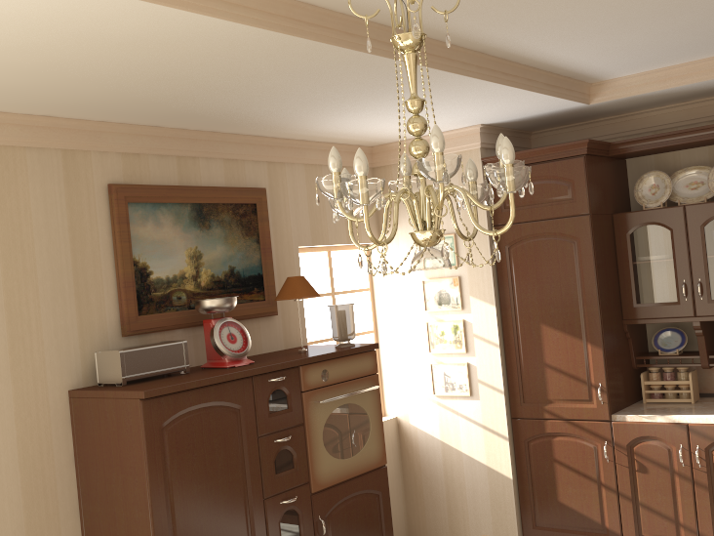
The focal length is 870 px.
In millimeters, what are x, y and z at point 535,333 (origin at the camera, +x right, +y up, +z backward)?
(1004, -369, -4861)

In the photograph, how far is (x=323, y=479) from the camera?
13.6ft

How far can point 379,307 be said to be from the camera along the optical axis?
5.48m

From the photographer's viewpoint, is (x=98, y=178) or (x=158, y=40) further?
(x=98, y=178)

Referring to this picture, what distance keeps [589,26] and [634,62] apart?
2.80 ft

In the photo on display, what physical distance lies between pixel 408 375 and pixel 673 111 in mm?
2203

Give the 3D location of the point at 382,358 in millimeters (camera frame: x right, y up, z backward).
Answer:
(165, -576, -5490)

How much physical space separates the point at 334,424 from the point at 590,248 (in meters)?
1.66

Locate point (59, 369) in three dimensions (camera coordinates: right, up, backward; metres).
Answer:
(-1.24, -0.42, -3.64)

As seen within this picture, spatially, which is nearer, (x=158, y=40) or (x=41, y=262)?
(x=158, y=40)

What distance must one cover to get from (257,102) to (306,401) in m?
1.41

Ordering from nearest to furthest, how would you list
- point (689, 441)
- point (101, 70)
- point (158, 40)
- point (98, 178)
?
point (158, 40) → point (101, 70) → point (98, 178) → point (689, 441)

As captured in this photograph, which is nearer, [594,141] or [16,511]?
[16,511]

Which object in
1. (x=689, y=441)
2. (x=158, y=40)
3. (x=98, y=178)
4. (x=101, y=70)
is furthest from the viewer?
(x=689, y=441)

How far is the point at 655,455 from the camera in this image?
14.7 ft

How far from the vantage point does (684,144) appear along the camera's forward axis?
4634 millimetres

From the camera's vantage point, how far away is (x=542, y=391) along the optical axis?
485 centimetres

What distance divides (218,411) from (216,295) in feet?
2.66

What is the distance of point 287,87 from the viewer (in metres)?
3.52

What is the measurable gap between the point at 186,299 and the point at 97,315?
0.49m

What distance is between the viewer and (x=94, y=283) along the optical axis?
381cm

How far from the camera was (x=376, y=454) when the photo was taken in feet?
14.7

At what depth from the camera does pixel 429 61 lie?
3.39m
